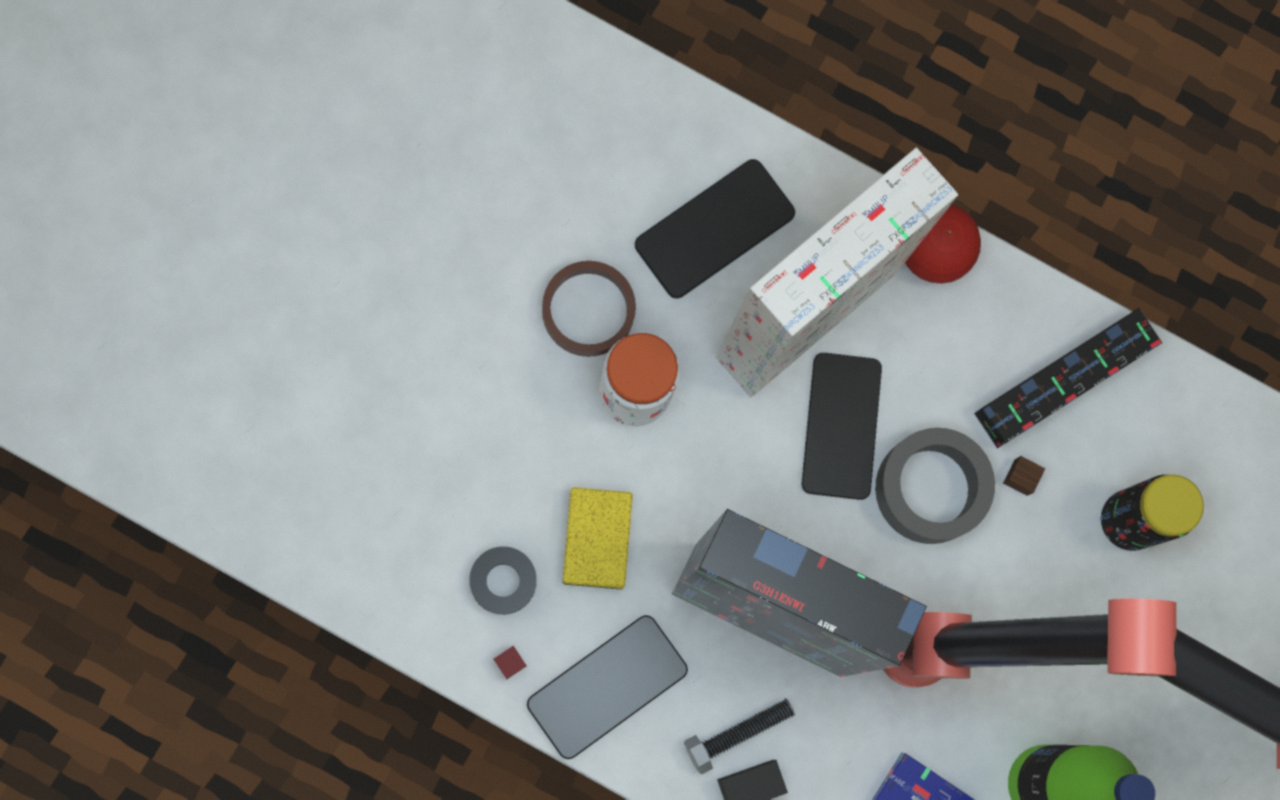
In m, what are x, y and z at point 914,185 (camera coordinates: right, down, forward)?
(0.233, -0.182, 1.743)

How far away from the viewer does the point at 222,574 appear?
2.60 metres

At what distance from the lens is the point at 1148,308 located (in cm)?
272.2

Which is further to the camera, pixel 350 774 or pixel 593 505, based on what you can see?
pixel 350 774

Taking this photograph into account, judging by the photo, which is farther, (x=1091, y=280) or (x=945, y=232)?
(x=1091, y=280)

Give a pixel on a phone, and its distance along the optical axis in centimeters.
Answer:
[607,687], 197.1 centimeters

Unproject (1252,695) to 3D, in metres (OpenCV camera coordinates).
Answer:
(0.477, 0.230, 1.598)

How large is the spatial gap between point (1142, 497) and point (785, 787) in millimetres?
431

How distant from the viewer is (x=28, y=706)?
2560mm

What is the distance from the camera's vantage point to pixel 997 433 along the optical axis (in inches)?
79.03

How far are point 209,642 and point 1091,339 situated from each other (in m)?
1.19

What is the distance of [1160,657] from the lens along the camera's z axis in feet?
5.16

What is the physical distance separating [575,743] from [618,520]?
0.711 ft

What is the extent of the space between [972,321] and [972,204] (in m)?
0.71

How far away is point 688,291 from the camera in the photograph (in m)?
2.04

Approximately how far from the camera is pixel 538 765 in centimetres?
258.3

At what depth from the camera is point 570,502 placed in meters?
1.98

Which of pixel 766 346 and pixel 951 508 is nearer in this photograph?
pixel 766 346
